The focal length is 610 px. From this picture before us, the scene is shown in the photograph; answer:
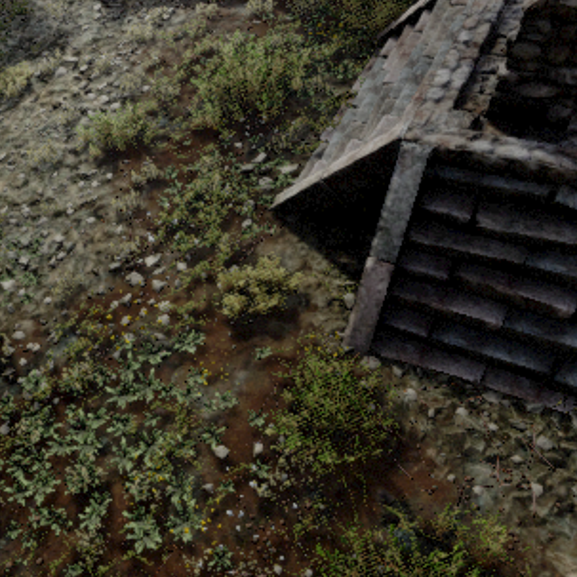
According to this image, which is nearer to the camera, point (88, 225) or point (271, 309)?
point (271, 309)

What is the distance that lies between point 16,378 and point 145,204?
311 cm

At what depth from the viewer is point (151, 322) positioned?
7.33 metres

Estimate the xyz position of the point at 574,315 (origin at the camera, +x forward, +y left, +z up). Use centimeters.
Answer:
(658, -265, -28)

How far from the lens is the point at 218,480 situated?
622 cm

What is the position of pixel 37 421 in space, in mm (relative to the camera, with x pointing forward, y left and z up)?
(6633, 2936, -1564)

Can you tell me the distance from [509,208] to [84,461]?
5.10 m

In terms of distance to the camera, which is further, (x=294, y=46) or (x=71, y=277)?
(x=294, y=46)

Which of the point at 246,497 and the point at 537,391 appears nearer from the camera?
the point at 246,497

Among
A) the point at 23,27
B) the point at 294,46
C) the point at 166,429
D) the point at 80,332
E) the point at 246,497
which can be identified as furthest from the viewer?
the point at 23,27

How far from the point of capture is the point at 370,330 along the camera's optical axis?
22.8 feet

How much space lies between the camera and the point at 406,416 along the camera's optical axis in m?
6.59

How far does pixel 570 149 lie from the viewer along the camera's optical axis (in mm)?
6362

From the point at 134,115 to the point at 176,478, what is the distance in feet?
19.2

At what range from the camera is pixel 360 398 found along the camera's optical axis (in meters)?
6.60

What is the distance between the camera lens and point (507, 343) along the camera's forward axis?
6.75 m

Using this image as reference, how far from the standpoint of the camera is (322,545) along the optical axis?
19.1ft

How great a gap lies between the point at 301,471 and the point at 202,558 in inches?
50.9

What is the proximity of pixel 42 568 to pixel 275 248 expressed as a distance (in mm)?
4648

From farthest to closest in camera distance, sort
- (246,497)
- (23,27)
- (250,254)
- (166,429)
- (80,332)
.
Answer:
(23,27) > (250,254) > (80,332) > (166,429) > (246,497)

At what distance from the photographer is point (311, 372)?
6.93m

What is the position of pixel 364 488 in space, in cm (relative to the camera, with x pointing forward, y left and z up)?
(615, -69, -196)

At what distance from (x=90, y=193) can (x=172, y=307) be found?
2655mm
